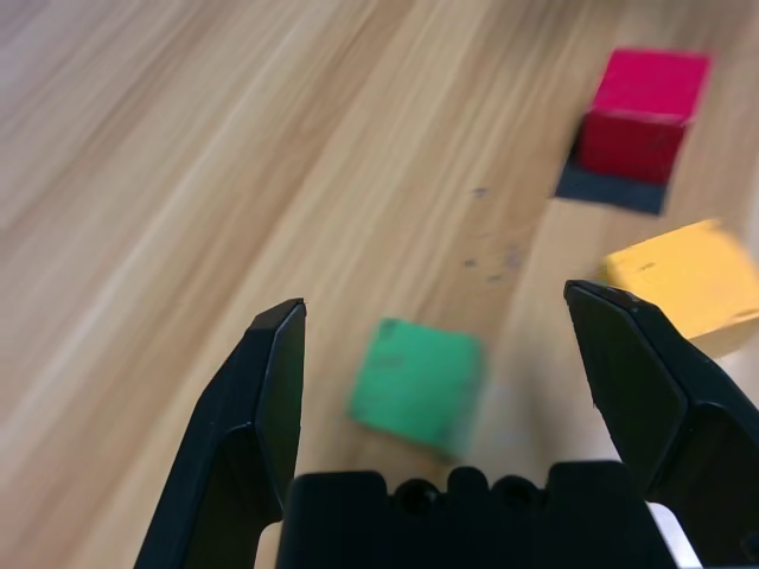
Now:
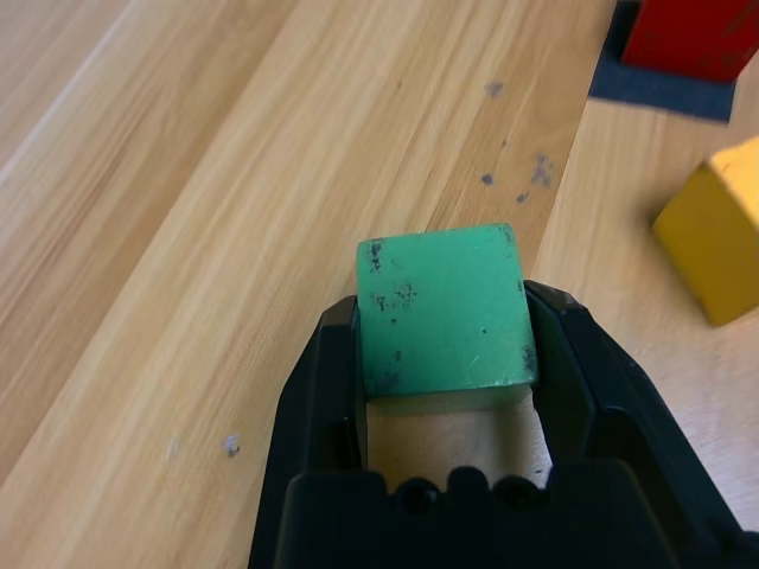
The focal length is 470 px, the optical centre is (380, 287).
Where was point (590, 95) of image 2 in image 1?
[553, 195]
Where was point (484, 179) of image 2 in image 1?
[467, 263]
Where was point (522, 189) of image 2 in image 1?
[497, 270]
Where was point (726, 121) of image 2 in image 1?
[656, 214]
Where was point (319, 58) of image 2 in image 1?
[350, 171]
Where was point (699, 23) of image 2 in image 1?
[625, 145]
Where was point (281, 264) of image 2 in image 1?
[317, 328]
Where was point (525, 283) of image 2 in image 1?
[472, 346]
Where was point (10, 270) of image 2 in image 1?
[132, 331]
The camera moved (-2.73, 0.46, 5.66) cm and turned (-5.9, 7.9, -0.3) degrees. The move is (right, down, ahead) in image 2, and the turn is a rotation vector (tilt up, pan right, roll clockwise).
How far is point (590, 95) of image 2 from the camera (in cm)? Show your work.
In image 1: (553, 195)
Lens distortion: small
Corrected for the turn = (553, 195) rotated by (5.9, -7.9, 0.3) degrees = (486, 149)
Parallax in x = 486 - 590 = -104 px
Pixels from centre = 486 - 380 = 106 px
Depth = (focal length * move right - pixels from centre * move ahead) / parallax = (470 * (-2.73) - 106 * 5.66) / (-104) = (-1283.1 - 599.96) / (-104) = -1883.06 / (-104) = 18.1 cm
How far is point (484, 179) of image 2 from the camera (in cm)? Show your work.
In image 1: (467, 263)
Lens distortion: small
Corrected for the turn = (467, 263) rotated by (5.9, -7.9, 0.3) degrees = (402, 215)
Parallax in x = 402 - 484 = -82 px
Pixels from centre = 402 - 380 = 22 px
Depth = (focal length * move right - pixels from centre * move ahead) / parallax = (470 * (-2.73) - 22 * 5.66) / (-82) = (-1283.1 - 124.52) / (-82) = -1407.62 / (-82) = 17.2 cm
